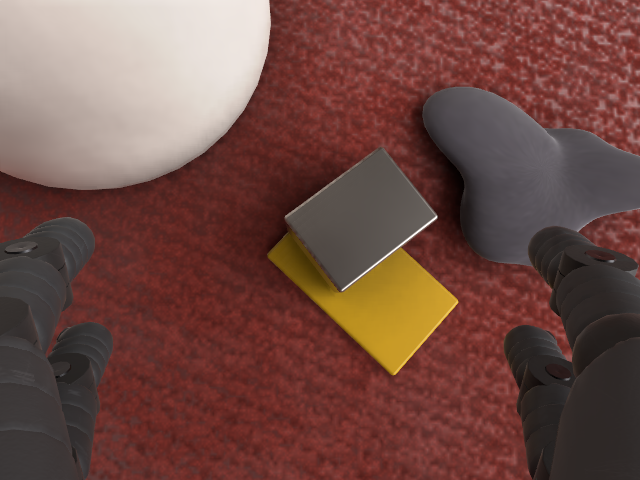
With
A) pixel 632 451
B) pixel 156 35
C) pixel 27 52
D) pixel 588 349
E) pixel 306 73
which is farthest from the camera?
pixel 306 73

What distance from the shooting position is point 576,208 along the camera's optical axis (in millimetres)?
214

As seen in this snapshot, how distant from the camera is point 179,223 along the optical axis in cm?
23.2

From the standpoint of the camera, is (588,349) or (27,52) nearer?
(588,349)

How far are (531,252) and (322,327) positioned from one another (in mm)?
127

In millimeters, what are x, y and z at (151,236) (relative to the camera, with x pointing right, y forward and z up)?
(-93, 230, 2)

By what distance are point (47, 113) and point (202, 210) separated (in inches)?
3.87

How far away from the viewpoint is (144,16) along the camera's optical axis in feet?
0.424

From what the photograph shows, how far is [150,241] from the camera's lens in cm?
23.0

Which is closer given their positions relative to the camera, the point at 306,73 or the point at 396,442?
the point at 396,442

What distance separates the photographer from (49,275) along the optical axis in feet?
0.307

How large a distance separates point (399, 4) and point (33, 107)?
0.210 metres

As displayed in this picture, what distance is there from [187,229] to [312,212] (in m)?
0.079

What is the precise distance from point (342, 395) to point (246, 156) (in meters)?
0.143

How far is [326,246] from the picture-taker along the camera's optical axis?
19.3 centimetres

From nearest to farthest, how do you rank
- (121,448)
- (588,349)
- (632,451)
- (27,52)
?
(632,451)
(588,349)
(27,52)
(121,448)

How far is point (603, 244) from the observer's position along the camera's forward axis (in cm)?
23.8

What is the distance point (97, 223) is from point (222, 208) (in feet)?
0.227

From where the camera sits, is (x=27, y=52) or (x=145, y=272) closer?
(x=27, y=52)

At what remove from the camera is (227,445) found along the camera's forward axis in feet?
0.713

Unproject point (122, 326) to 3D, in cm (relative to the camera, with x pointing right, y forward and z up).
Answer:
(-10.6, 22.3, -4.7)

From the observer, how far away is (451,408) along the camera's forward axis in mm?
223

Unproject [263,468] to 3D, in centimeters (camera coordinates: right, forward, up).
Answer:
(-2.9, 21.6, -11.9)
